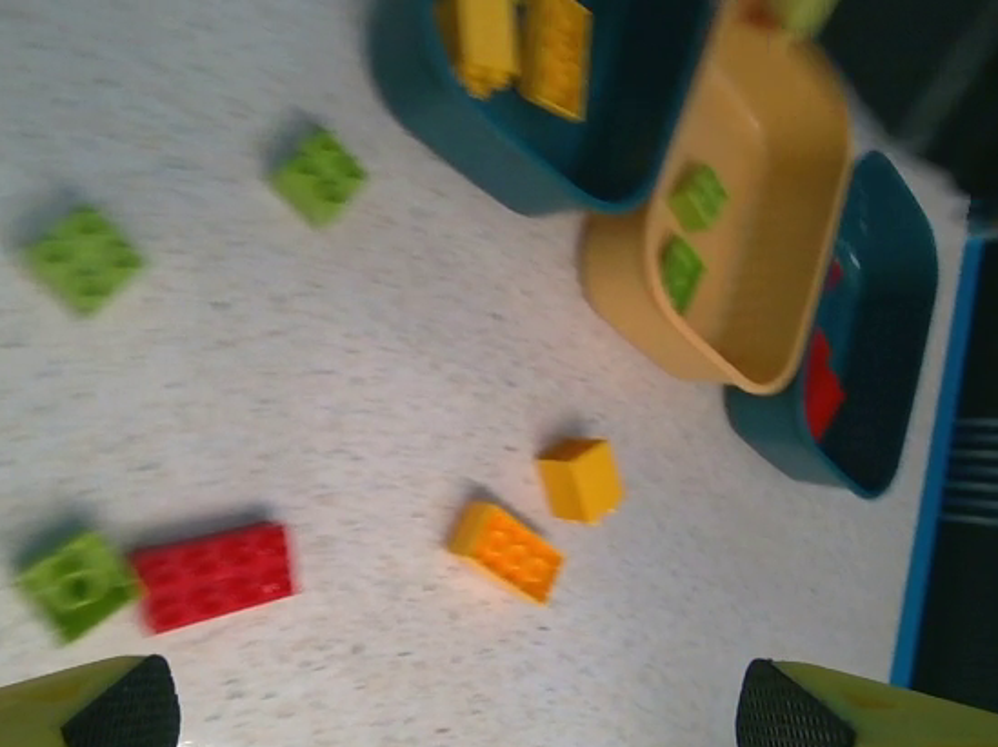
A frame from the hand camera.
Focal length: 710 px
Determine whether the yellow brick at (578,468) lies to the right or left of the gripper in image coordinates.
right
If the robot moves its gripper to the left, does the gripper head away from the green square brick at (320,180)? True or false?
false
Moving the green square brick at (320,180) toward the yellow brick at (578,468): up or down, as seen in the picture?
down
